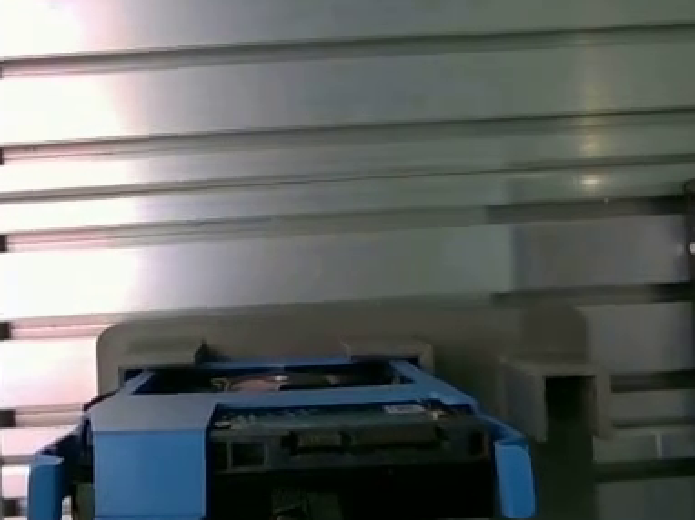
The camera is separated from the disk at column 284, row 435 by 17.1 centimetres.
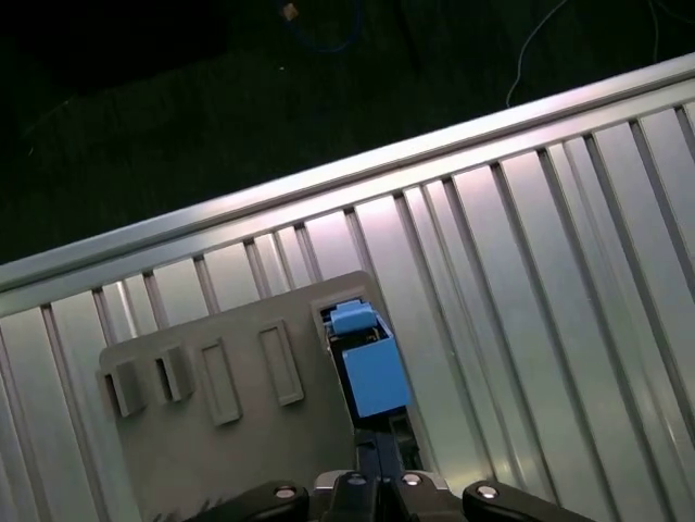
The camera is separated from the floor at column 164, row 109 by 111.5 centimetres.
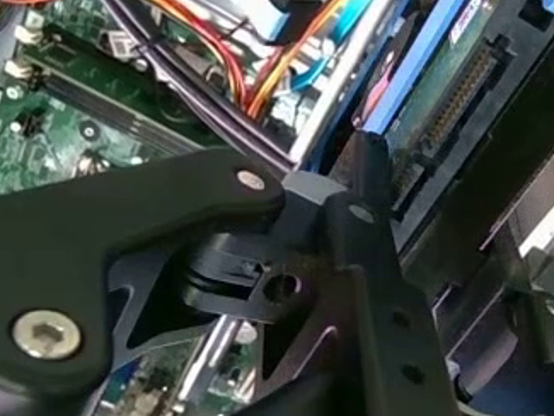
The camera is separated from the disk at column 503, row 63 by 13.4 centimetres.
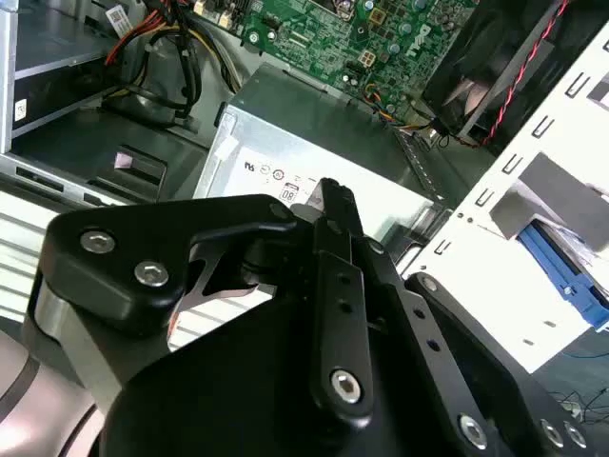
The camera is separated from the spot at column 402, row 209 by 22.7 centimetres.
